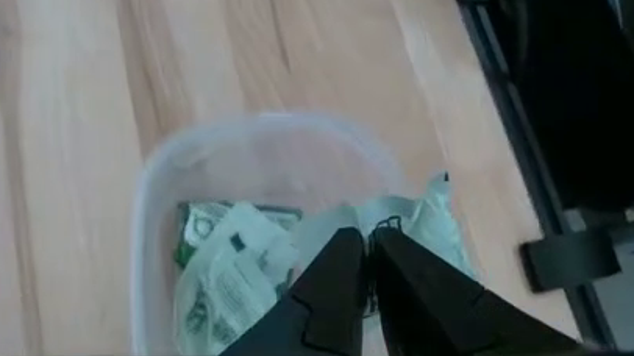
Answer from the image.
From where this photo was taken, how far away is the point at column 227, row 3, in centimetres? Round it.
Around 24 centimetres
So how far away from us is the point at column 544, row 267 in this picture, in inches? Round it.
Around 10 inches
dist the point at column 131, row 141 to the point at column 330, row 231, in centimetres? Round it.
Around 12 centimetres
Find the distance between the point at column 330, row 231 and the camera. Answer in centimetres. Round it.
Around 12 centimetres
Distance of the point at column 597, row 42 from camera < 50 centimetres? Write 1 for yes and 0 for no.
0
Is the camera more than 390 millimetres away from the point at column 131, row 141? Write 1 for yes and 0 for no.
0
